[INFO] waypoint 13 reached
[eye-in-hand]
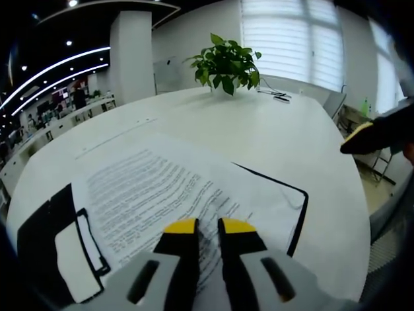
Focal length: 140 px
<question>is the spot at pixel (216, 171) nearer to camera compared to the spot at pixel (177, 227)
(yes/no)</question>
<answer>No.</answer>
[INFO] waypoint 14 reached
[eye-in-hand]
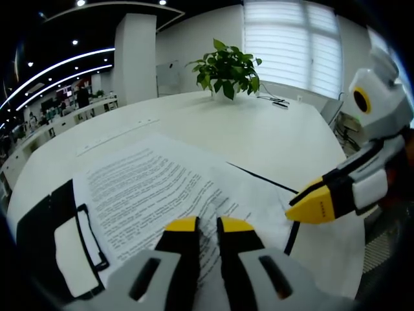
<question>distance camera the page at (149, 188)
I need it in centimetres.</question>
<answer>15.1</answer>
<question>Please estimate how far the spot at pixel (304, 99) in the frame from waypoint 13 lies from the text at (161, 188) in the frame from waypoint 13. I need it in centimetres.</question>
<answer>126.6</answer>
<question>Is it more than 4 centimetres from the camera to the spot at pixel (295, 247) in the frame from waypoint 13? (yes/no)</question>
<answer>Yes.</answer>
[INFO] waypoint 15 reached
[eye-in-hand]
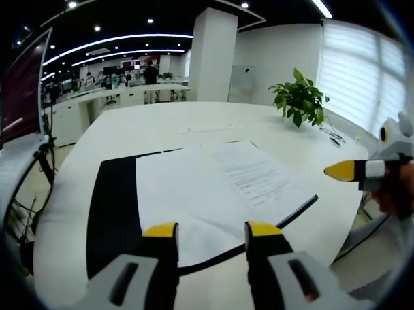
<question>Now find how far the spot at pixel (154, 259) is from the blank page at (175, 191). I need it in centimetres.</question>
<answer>21.6</answer>
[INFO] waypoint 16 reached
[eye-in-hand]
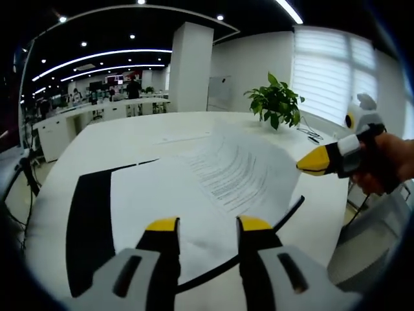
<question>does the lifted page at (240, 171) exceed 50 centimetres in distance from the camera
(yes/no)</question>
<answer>No.</answer>
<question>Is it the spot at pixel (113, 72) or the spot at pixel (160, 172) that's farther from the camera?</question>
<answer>spot at pixel (113, 72)</answer>
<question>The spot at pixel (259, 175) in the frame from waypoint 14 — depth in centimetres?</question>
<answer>18.8</answer>
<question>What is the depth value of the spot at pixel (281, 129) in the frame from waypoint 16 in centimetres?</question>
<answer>91.0</answer>
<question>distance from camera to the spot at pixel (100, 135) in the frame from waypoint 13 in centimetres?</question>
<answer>34.6</answer>
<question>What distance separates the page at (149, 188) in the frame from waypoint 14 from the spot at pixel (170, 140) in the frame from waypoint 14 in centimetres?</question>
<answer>13.3</answer>
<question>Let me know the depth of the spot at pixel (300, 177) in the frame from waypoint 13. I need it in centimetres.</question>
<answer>17.1</answer>
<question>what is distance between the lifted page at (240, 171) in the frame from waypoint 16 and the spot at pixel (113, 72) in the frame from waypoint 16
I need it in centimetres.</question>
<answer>767.3</answer>
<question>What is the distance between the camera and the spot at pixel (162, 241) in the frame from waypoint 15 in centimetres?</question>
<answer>7.1</answer>
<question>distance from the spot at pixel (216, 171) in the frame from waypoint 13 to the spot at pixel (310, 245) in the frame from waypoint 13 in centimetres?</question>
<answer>14.5</answer>
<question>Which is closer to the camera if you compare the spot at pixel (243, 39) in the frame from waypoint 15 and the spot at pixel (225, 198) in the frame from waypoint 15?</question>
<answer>spot at pixel (225, 198) in the frame from waypoint 15</answer>
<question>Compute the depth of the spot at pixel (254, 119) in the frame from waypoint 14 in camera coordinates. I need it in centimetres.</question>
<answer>42.8</answer>
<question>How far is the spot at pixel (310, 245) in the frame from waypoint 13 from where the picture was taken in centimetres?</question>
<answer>8.7</answer>
